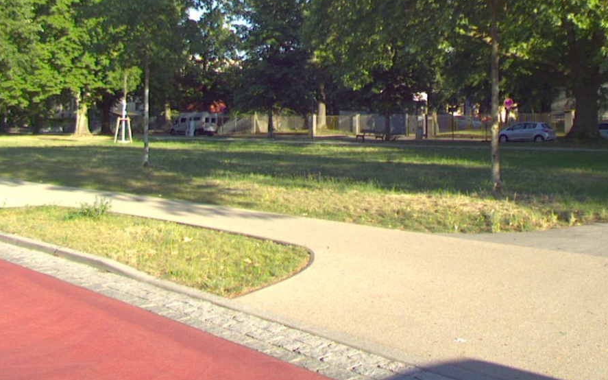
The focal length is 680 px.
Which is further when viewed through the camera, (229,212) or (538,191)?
(538,191)

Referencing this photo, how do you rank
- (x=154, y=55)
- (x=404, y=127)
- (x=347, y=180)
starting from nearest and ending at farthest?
(x=347, y=180)
(x=154, y=55)
(x=404, y=127)

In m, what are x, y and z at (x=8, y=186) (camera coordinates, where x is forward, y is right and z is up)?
(15.26, -6.58, 0.08)

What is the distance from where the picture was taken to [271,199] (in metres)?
11.6

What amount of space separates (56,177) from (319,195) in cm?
805

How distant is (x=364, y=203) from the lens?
1065 cm

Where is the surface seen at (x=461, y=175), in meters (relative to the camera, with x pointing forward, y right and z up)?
(15.49, 3.54, 0.34)

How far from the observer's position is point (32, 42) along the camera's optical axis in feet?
79.0

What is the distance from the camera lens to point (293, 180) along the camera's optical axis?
1442 centimetres

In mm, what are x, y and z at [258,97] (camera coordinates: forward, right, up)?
(43956, -2929, 5854)

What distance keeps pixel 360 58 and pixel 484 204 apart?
2021cm

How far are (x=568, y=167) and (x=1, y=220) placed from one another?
1326 centimetres

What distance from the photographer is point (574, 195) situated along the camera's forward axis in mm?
10276

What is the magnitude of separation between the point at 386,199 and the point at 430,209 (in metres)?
1.21

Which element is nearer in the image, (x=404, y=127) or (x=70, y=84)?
(x=70, y=84)

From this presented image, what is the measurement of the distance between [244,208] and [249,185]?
2.18 metres

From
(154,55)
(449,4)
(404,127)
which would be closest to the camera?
(449,4)

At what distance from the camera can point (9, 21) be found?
929 inches

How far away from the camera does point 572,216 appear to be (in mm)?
9161

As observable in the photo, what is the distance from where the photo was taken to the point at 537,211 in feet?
30.3

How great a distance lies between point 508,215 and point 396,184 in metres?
3.98

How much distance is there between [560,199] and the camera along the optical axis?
33.3 ft
